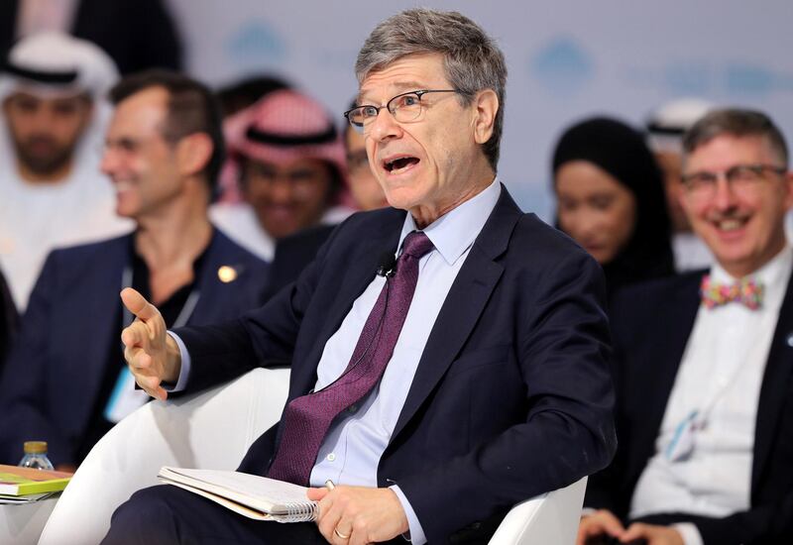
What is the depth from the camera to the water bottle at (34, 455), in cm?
612.1
